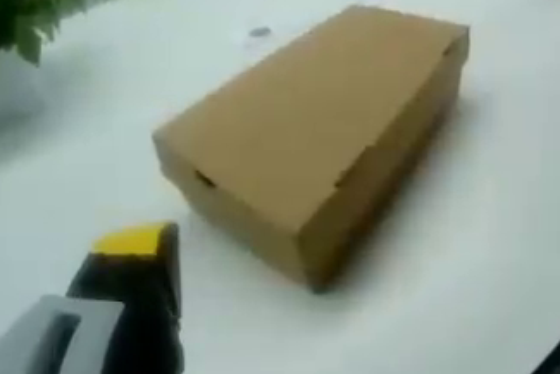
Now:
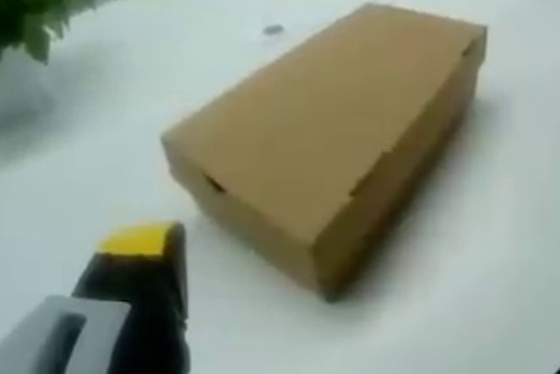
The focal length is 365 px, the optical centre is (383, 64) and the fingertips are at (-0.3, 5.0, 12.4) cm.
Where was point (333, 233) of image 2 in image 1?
[318, 223]
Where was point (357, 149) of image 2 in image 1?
[342, 143]
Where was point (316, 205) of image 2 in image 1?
[302, 196]
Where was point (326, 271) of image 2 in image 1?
[312, 262]
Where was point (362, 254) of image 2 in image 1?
[347, 247]
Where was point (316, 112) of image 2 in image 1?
[301, 109]
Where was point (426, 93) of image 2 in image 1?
[407, 92]
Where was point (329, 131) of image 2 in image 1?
[315, 127]
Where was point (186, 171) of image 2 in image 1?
[177, 168]
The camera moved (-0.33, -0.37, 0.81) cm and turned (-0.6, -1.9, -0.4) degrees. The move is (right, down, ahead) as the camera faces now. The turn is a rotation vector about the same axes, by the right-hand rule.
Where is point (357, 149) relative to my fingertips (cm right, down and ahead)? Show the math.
Same point in image 1: (342, 143)
Lens distortion: too large to triangulate
Depth ≈ 23.3 cm
Right of the camera = (x − centre x) × depth ÷ focal length = (357 − 383) × 23.3 ÷ 365 = -1.7 cm
Down from the camera = (y − centre y) × depth ÷ focal length = (149 − 64) × 23.3 ÷ 365 = 5.4 cm
From the fingertips = (right, down, depth) − fingertips = (-1.7, 5.4, 23.3) − (-0.3, 5.0, 12.4) = (-1.4, 0.4, 10.9) cm
If I closed now, would that point be between the fingertips? no
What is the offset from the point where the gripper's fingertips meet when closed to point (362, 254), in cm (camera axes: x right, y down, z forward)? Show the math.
Same point in image 1: (347, 247)
Lens distortion: too large to triangulate
Depth ≈ 24.7 cm
Right of the camera ≈ -1.6 cm
Down from the camera ≈ 14.2 cm
From the fingertips = (right, down, depth) − fingertips = (-1.6, 14.2, 24.7) − (-0.3, 5.0, 12.4) = (-1.3, 9.2, 12.3) cm
If I closed now, would that point be between the fingertips? no
